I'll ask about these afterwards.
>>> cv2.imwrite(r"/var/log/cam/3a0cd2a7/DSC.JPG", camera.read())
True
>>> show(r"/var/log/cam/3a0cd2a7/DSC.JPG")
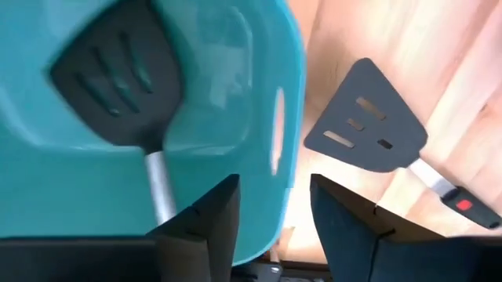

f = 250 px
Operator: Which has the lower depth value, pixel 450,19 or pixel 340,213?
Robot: Pixel 340,213.
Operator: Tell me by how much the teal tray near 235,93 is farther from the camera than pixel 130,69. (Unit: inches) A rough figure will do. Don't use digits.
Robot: Two inches.
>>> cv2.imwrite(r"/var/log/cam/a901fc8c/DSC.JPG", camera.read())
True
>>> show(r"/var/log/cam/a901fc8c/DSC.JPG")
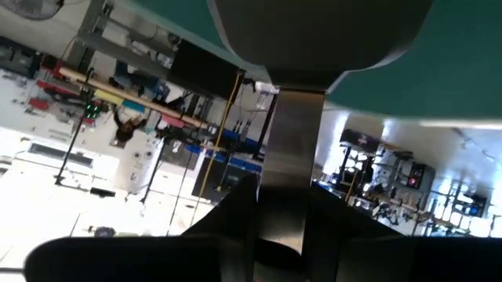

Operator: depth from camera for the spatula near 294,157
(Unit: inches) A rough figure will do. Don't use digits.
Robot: Three inches.
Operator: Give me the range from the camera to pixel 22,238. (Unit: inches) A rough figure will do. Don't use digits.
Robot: One hundred thirty-one inches.
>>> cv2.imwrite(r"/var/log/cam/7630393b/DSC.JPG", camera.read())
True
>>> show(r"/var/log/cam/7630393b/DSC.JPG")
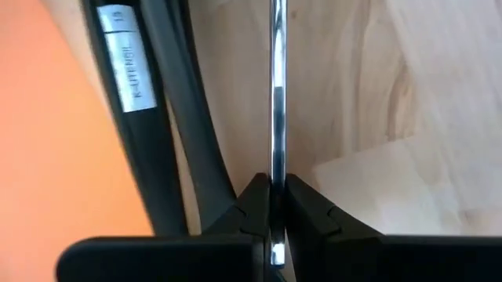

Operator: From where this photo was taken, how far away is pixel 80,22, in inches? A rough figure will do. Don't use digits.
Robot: Five inches.
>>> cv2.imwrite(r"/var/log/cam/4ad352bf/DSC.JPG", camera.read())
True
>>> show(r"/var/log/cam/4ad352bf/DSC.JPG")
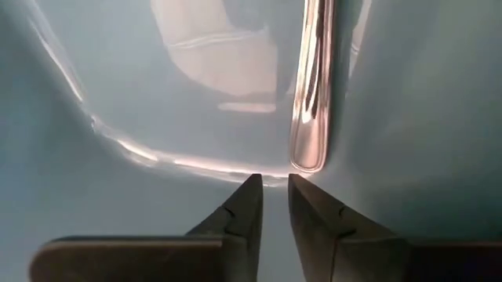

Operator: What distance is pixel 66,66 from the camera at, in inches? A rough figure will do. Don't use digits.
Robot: Six inches.
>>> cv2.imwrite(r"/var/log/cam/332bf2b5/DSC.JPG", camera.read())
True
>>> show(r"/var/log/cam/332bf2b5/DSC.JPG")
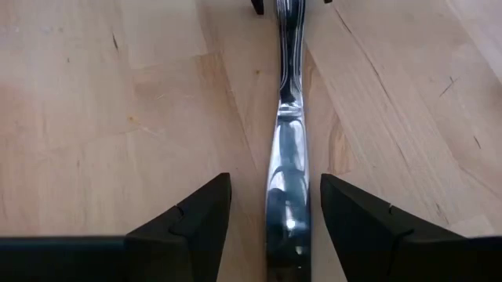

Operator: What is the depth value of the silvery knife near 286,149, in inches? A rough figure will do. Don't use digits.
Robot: Four inches.
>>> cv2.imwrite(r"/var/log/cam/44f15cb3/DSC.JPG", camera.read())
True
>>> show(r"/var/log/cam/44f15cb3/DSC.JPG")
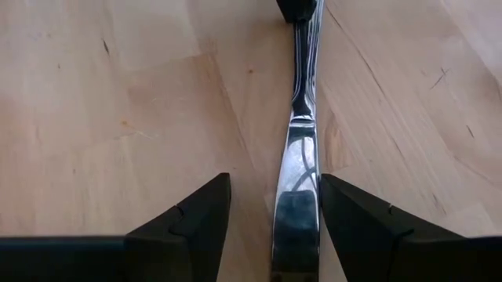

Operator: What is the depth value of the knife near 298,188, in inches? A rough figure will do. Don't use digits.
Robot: Four inches.
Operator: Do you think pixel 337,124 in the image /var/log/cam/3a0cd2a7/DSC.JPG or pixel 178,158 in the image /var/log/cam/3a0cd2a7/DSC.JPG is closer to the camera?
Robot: Pixel 337,124 in the image /var/log/cam/3a0cd2a7/DSC.JPG.
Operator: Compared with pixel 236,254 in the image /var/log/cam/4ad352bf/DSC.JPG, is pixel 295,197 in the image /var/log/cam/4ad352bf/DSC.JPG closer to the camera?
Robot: No.
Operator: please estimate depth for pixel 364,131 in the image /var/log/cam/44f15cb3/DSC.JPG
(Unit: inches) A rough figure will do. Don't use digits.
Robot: Four inches.
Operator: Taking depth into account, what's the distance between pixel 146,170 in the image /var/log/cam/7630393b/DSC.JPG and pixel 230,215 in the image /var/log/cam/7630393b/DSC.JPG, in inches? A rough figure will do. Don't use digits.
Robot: Two inches.
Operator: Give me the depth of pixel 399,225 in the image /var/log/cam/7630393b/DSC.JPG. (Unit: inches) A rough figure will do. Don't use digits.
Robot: Four inches.
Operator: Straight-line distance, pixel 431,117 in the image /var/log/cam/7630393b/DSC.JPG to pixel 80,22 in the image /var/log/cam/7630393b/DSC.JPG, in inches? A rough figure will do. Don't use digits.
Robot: Seven inches.
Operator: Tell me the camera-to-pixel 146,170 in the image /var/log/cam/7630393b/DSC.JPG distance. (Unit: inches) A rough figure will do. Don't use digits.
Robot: Four inches.
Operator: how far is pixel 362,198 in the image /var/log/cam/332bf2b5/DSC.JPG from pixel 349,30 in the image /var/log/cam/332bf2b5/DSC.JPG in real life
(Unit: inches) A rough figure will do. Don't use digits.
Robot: Three inches.
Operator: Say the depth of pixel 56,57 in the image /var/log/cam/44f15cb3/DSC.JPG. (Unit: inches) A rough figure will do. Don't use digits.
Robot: Four inches.
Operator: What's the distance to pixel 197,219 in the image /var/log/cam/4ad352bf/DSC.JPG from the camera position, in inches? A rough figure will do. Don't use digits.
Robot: Six inches.
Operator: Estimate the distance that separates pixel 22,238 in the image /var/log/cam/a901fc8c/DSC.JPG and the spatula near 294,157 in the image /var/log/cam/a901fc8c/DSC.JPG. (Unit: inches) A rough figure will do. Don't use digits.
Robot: One hundred eighty-two inches.
